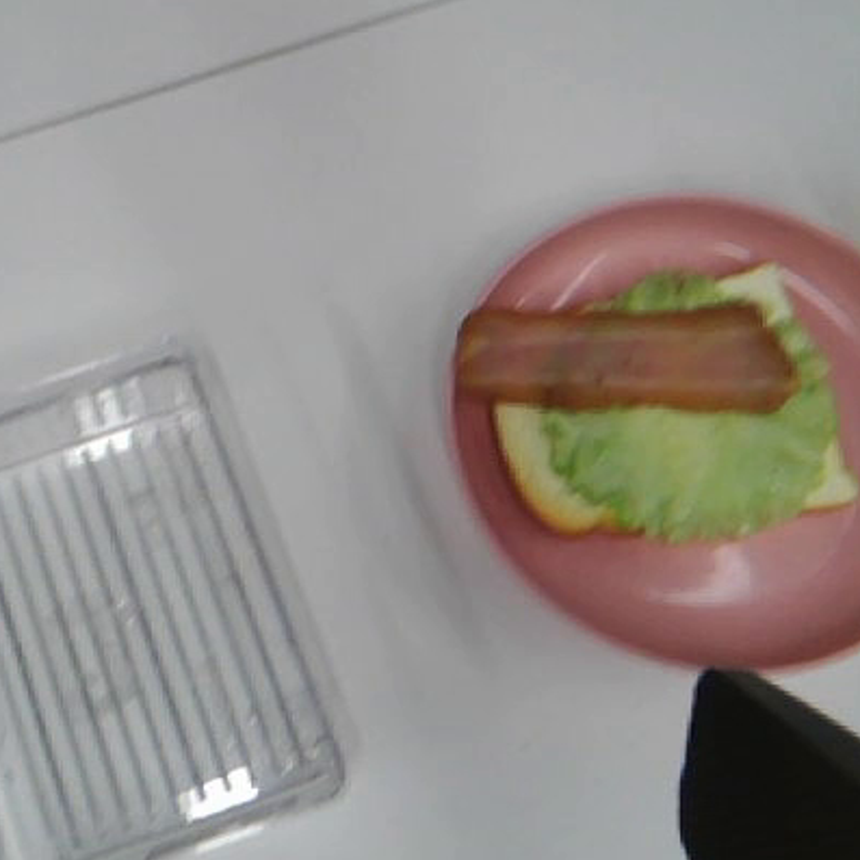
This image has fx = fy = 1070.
Sideways, where's the pink plate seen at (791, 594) compared to the fingertips? No need to be exact.
right: 0.21 metres
Would a move to the left bring the gripper in line with the bacon strip? Return a boolean.
false
How far does the arm still need to advance before the fingertips are even with the pink plate? No need to be exact.
0.29 metres
